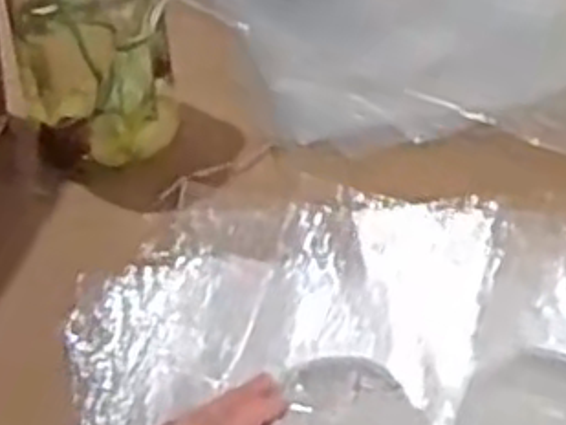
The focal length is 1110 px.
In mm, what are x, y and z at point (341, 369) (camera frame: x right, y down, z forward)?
(32, 87, 626)

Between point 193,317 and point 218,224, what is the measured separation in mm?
65

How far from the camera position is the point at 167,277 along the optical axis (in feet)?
2.13

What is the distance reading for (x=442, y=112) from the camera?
80.2cm

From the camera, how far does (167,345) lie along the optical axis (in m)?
0.63

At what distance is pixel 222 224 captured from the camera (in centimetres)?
67.5

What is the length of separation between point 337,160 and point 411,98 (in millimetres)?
94

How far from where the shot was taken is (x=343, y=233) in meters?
0.68

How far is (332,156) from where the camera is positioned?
759mm

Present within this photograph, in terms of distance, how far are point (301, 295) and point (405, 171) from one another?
0.14 meters

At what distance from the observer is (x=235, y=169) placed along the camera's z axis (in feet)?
2.53

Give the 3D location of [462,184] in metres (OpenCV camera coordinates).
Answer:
(0.118, -0.019, 0.740)

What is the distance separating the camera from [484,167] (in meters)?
0.76

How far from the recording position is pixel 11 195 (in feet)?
2.52

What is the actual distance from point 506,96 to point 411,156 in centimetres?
10.4

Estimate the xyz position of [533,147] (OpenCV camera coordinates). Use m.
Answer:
(0.172, -0.045, 0.772)
